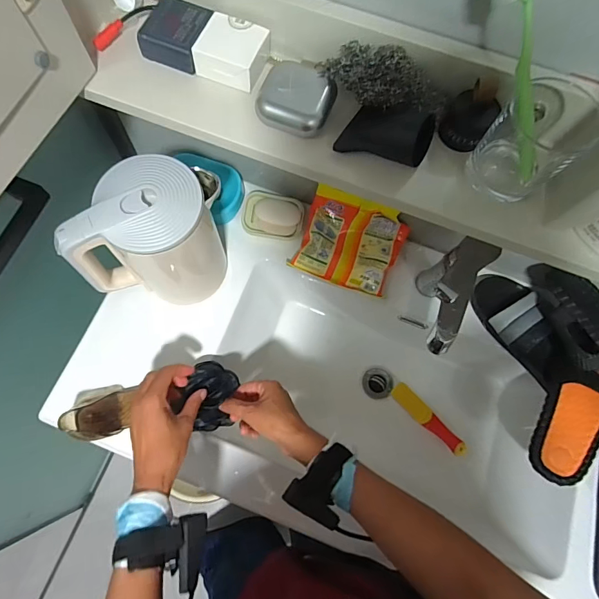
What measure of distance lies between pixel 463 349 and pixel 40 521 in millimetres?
1110

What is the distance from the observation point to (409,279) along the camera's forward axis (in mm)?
712

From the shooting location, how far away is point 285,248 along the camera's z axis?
69.6cm

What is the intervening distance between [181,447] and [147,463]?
0.042 meters

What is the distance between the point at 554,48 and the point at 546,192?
0.129 m

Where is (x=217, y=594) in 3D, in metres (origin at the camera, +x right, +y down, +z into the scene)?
(-0.175, 0.618, 0.864)

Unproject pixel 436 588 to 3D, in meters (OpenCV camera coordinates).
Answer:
(0.129, 0.274, 0.402)

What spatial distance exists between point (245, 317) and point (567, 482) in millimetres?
554

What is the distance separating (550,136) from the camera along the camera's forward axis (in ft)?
1.314

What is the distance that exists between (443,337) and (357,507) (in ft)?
0.789

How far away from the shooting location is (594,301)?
60.9cm

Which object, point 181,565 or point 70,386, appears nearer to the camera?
point 181,565

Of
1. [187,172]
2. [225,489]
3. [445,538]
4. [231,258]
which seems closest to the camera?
[445,538]

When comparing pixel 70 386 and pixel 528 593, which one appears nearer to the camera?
pixel 528 593

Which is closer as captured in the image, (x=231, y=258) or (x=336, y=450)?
(x=336, y=450)

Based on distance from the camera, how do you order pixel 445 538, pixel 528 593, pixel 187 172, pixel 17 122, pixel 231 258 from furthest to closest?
pixel 231 258 > pixel 187 172 > pixel 445 538 > pixel 528 593 > pixel 17 122

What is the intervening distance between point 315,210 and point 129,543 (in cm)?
52.1

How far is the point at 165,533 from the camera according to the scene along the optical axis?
424 millimetres

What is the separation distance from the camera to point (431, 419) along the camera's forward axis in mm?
758

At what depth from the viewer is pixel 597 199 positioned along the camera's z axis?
0.343m

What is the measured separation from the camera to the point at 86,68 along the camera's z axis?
375mm

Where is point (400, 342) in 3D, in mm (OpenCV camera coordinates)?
(210, 88, 851)

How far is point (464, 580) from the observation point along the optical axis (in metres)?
0.387
